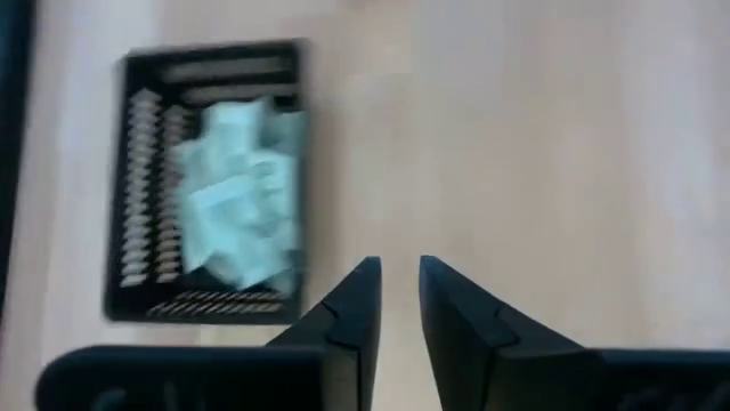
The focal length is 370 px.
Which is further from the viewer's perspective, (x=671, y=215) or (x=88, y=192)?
(x=88, y=192)

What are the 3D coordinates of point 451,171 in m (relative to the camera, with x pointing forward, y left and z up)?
(0.238, -0.053, 0.024)

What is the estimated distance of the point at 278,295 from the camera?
22.2 cm

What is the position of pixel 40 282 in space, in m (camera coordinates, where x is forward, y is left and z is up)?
(0.263, 0.236, -0.052)

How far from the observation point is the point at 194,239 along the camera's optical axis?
22.0cm

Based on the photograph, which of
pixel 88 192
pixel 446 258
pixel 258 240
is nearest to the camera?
pixel 258 240

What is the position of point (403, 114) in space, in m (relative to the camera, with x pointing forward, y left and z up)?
(0.247, -0.023, 0.063)

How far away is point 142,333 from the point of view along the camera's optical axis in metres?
0.249

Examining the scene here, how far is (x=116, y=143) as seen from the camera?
206mm

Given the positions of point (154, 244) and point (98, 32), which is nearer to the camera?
point (154, 244)

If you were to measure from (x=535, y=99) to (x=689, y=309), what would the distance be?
153mm

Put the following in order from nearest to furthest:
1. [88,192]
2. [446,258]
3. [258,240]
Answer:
[258,240]
[446,258]
[88,192]

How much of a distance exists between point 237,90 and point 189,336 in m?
0.167

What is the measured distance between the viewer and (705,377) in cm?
3.4

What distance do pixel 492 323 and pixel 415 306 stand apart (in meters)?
0.170

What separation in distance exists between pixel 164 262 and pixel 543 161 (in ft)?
0.807

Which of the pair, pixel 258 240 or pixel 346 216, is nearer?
pixel 258 240

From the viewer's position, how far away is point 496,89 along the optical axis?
0.791 feet

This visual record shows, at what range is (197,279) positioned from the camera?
244 mm

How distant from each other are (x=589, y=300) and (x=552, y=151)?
9.3 centimetres

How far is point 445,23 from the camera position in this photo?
0.251m

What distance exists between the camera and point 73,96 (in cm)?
28.0

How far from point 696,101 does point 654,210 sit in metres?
0.074
